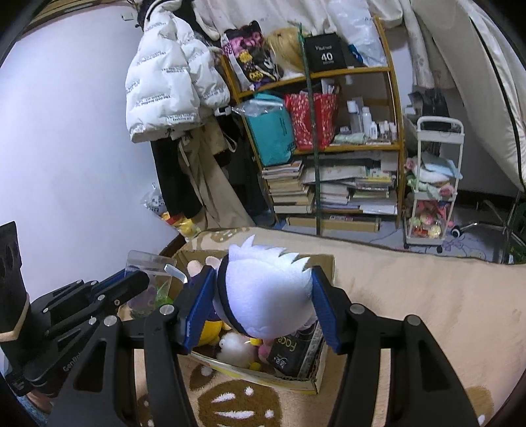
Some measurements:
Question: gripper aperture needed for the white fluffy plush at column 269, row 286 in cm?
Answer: roughly 4.7 centimeters

